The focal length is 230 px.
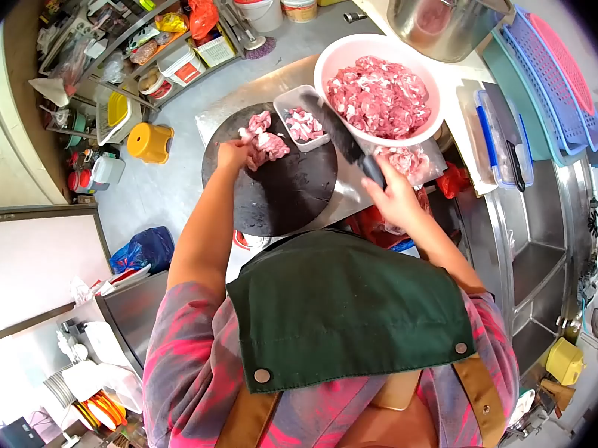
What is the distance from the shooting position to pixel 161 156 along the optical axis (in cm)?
134.0

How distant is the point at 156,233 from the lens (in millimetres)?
1285

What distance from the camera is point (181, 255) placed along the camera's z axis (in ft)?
1.002

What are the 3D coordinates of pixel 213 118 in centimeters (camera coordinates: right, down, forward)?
(-24.8, -31.4, 59.2)

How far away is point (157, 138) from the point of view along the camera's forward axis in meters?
1.283

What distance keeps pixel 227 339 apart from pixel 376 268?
6.65 inches

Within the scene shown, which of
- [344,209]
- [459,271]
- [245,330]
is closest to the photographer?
[245,330]

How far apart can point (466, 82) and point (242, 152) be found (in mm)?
670

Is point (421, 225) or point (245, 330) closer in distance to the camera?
point (245, 330)

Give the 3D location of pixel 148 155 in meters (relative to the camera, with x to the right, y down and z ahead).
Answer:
(-1.016, -0.476, 1.273)

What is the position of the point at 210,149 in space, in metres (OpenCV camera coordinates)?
(-0.236, -0.202, 0.563)

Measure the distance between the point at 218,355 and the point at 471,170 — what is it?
2.172ft

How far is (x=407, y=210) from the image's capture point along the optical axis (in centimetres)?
31.9

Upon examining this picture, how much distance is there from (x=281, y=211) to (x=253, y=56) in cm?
135.9

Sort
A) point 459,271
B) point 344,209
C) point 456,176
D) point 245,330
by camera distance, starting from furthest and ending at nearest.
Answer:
point 456,176
point 344,209
point 459,271
point 245,330

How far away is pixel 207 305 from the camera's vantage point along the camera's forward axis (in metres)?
0.235

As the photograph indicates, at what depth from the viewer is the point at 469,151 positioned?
1.536 ft

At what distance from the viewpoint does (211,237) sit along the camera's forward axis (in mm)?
334

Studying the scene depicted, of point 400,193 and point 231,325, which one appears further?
point 400,193

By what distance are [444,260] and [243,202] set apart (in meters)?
0.466

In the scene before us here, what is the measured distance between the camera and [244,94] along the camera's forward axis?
0.587 m

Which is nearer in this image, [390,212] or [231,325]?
[231,325]

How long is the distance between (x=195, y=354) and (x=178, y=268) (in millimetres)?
156
